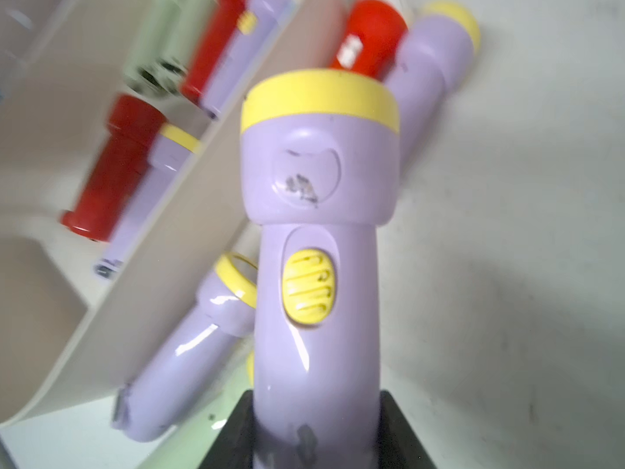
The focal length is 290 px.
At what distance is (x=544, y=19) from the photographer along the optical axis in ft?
0.661

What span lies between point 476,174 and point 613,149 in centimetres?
7.0

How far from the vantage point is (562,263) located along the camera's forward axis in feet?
0.514

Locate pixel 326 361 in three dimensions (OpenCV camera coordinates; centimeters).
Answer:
(0.3, 2.8, 7.0)

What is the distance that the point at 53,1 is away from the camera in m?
0.517

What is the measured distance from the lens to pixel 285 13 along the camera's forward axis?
238mm

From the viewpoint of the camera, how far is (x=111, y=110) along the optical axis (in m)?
0.263

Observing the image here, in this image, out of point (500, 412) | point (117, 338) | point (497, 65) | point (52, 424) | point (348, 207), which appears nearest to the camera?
point (348, 207)

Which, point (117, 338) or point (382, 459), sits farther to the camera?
point (117, 338)

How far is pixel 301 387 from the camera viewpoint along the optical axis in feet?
0.231

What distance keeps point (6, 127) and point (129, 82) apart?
0.113 meters

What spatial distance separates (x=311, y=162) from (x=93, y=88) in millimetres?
359

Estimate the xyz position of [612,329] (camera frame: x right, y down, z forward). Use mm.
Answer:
(148, 44, 142)

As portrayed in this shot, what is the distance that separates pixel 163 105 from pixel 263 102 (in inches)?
11.55

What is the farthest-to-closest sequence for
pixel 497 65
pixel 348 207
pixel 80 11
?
1. pixel 80 11
2. pixel 497 65
3. pixel 348 207

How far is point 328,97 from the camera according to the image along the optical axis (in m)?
0.068

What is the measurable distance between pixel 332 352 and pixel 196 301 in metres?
0.175

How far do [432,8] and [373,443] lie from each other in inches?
8.55

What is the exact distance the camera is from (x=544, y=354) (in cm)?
14.8

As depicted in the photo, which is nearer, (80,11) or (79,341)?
(79,341)

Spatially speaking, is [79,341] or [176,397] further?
[176,397]

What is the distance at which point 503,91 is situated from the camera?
196 mm

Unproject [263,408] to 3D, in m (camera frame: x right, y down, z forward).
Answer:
(-0.013, 0.042, 0.075)
